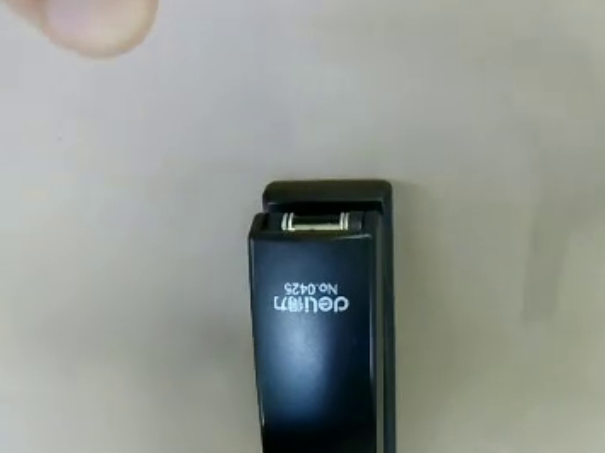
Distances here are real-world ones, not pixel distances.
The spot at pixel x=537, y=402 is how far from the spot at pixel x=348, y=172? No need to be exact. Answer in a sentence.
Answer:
Going straight from the spot at pixel x=348, y=172 to the spot at pixel x=537, y=402 covers 91 mm.
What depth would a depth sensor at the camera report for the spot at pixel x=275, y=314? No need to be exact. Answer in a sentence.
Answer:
Along the camera's viewing axis, the spot at pixel x=275, y=314 is 131 mm out.
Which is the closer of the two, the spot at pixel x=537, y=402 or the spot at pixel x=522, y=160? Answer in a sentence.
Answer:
In this photo, of the spot at pixel x=537, y=402 and the spot at pixel x=522, y=160, the one closer to the camera is the spot at pixel x=522, y=160.
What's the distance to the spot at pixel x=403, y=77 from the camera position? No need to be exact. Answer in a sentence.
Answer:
From where the picture was taken, the spot at pixel x=403, y=77 is about 145 mm away.
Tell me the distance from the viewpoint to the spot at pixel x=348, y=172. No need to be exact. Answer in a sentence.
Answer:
In camera coordinates, the spot at pixel x=348, y=172 has a depth of 156 mm.
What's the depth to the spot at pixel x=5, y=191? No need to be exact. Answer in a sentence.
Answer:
The estimated depth of the spot at pixel x=5, y=191 from the camera is 175 mm.
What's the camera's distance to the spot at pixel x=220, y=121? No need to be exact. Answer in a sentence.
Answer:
The spot at pixel x=220, y=121 has a depth from the camera of 157 mm.
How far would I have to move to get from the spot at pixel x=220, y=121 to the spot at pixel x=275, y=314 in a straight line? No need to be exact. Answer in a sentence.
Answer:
The actual distance between the spot at pixel x=220, y=121 and the spot at pixel x=275, y=314 is close to 54 mm.
